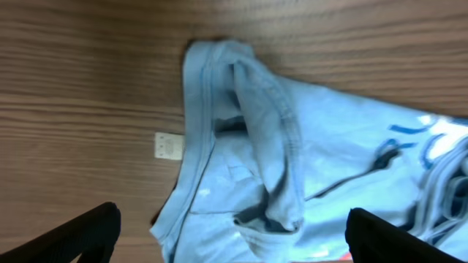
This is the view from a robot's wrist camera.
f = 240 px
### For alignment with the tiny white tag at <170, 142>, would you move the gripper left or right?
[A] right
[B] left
[B]

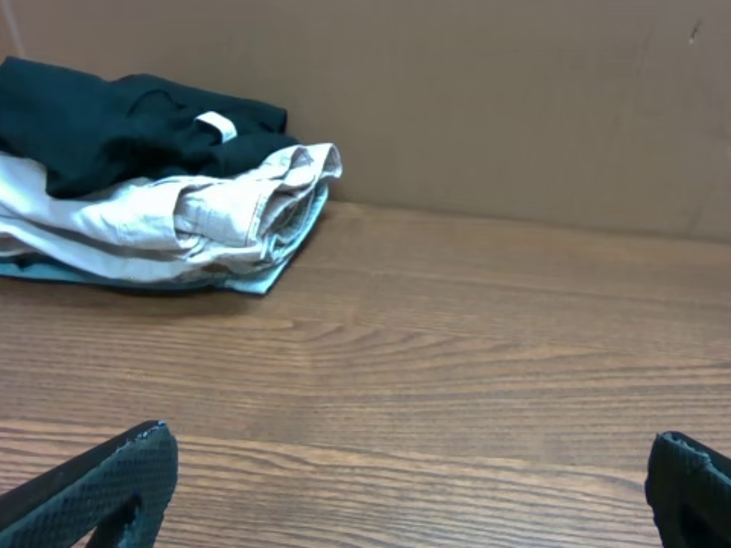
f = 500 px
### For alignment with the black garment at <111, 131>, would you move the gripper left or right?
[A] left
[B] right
[A]

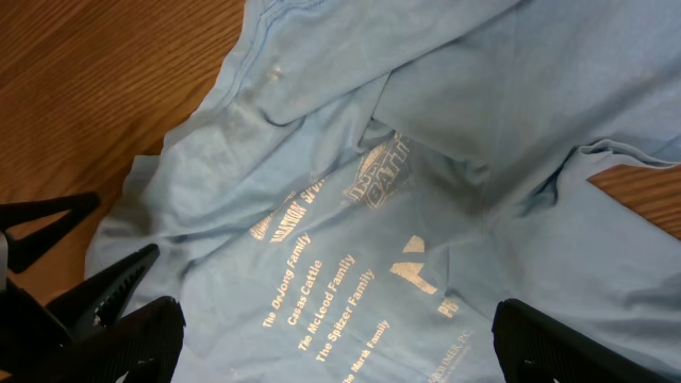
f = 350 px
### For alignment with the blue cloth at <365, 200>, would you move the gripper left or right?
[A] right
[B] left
[A]

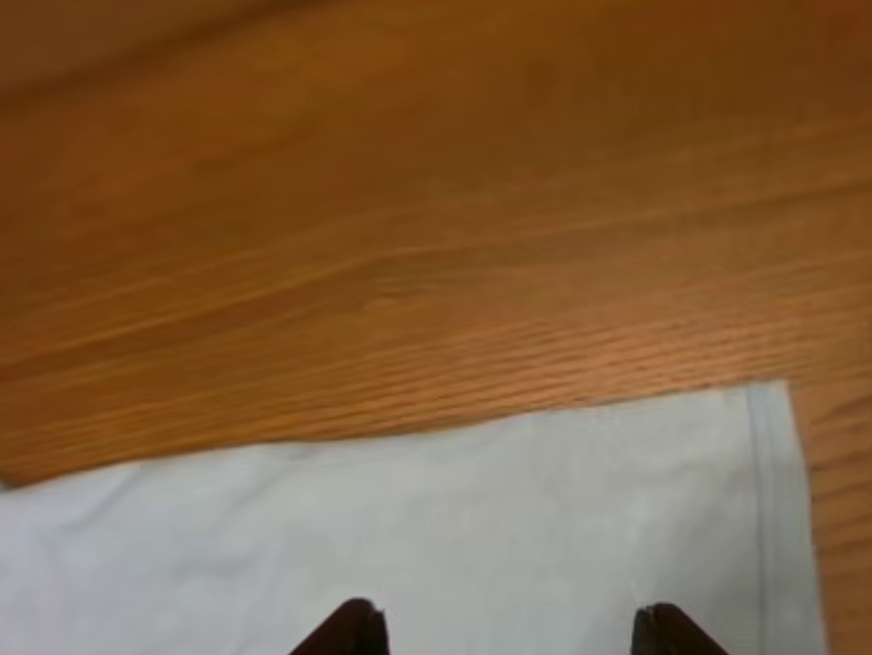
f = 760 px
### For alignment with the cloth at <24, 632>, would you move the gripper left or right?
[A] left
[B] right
[A]

